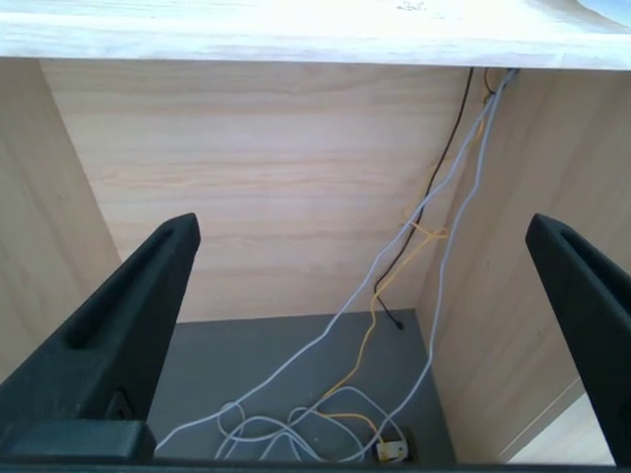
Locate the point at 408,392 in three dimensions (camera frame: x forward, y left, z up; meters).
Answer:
(1.074, -0.230, -0.394)

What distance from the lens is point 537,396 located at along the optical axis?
2.217 ft

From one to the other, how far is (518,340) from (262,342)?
0.646 meters

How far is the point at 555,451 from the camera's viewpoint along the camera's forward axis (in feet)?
2.429

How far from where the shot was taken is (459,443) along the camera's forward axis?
3.159 feet

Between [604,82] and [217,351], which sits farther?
[217,351]

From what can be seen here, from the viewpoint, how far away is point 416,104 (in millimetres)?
785

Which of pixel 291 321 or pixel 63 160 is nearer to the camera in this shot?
pixel 63 160

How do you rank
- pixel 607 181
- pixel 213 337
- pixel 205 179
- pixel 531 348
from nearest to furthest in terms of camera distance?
pixel 607 181 < pixel 531 348 < pixel 205 179 < pixel 213 337

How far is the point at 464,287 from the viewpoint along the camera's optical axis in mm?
909

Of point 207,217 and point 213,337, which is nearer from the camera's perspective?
point 207,217

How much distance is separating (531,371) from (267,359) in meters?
0.641

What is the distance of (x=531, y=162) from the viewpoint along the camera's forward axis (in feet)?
2.192

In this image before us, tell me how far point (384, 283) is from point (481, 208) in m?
0.382

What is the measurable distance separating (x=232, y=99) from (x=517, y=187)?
49.8cm

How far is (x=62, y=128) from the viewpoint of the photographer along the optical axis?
0.734 meters

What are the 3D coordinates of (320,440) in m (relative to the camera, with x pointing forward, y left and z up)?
(0.996, -0.009, -0.476)

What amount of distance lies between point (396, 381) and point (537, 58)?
3.220 feet

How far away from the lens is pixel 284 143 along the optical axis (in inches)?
32.15

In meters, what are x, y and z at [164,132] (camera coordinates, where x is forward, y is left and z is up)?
(0.773, 0.264, 0.180)

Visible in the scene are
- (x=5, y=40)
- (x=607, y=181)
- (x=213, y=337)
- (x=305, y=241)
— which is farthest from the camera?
(x=213, y=337)

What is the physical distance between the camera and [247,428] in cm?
100.3

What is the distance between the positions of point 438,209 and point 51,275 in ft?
2.434
